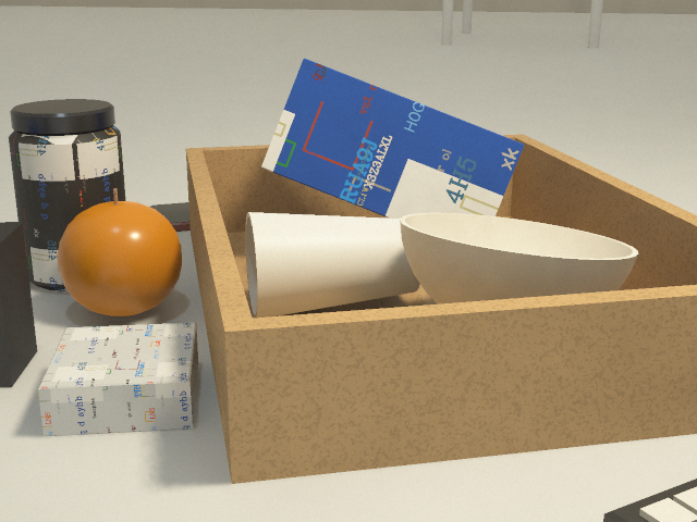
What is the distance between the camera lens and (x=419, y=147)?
0.653m

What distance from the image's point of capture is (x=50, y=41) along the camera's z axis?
2552mm

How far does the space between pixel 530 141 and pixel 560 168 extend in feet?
0.242

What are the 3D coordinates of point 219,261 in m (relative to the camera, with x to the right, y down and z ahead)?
(-0.068, 0.000, 0.477)

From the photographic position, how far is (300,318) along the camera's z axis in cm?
40.2

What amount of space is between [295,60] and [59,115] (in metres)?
1.529

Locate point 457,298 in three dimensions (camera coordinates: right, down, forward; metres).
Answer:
(0.059, 0.020, 0.492)

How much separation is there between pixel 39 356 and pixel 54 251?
0.360 ft

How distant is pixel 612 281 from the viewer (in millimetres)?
485

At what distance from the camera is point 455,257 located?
1.564 ft

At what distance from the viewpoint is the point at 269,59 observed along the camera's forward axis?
2109 millimetres

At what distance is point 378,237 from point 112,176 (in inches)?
7.84

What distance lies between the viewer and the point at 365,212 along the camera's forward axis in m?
0.795

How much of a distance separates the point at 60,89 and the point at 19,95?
0.279ft

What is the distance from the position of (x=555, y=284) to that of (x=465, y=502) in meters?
0.130

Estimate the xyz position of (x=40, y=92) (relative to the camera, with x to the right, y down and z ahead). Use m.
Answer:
(-0.543, -0.297, 1.591)

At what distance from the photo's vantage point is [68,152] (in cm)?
60.8

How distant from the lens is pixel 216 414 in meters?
0.473
